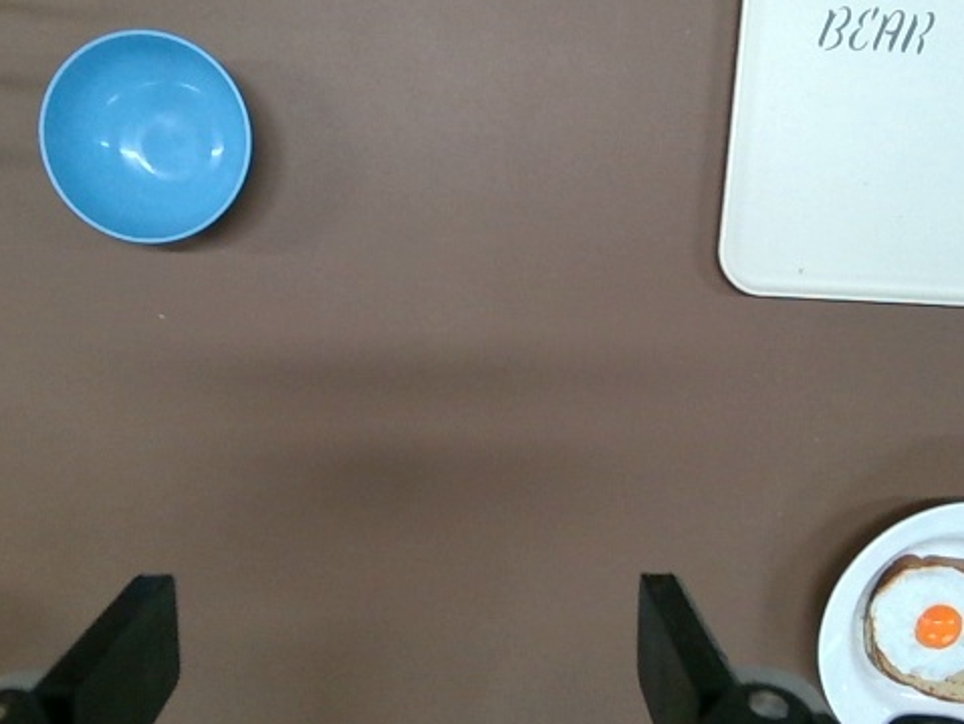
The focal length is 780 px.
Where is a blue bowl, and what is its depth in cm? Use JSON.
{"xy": [146, 130], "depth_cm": 53.4}
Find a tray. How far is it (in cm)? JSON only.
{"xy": [912, 156], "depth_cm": 56.6}
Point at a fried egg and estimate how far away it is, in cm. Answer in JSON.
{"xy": [934, 618], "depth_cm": 57.9}
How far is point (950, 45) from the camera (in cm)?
55.6
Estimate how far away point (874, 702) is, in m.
0.604
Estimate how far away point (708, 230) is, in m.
0.568
